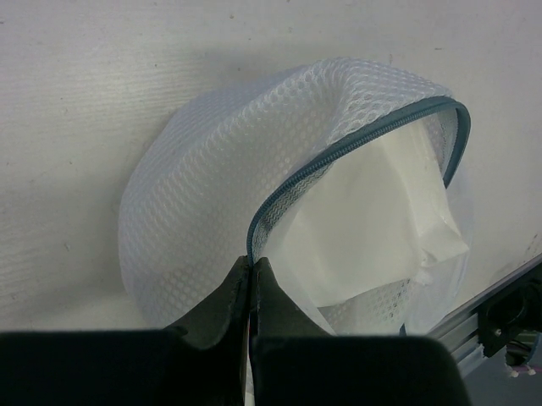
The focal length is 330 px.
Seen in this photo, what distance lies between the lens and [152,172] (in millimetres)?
159

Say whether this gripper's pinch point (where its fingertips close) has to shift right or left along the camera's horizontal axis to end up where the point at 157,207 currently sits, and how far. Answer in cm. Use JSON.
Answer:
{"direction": "left", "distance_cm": 4.7}

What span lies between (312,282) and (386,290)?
42 millimetres

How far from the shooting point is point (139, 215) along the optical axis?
6.09 inches

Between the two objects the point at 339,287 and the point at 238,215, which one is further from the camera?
the point at 339,287

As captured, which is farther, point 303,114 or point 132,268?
point 132,268

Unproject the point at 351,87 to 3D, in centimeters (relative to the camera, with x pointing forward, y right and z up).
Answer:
(13.2, 3.0, 4.7)

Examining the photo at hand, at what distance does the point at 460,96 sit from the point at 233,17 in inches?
9.30

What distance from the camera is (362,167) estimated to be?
0.168 metres

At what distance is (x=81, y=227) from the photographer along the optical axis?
0.172m

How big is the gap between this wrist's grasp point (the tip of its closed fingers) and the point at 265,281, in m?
0.038

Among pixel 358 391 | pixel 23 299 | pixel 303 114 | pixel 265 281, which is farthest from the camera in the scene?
pixel 23 299

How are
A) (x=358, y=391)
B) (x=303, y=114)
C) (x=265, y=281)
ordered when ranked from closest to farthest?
1. (x=358, y=391)
2. (x=265, y=281)
3. (x=303, y=114)

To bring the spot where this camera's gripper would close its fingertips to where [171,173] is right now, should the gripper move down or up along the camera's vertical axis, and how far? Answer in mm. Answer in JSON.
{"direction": "up", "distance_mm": 39}

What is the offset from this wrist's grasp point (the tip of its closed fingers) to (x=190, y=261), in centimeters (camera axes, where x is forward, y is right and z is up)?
(1.3, -3.4, -0.3)

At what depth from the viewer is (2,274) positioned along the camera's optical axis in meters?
0.158

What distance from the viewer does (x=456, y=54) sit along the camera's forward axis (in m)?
0.306

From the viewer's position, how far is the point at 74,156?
16.7cm

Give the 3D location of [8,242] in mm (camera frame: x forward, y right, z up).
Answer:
(158, -129, -18)

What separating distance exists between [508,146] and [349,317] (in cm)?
31.8

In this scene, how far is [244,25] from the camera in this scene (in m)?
0.201

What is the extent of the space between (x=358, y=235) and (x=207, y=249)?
8.2 centimetres

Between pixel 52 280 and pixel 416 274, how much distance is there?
0.192 meters

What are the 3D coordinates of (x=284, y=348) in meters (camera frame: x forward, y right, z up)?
(0.033, 0.001, -0.014)

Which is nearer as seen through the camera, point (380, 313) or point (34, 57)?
point (34, 57)

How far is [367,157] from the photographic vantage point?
165 mm

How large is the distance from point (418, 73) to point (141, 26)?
22.5 cm
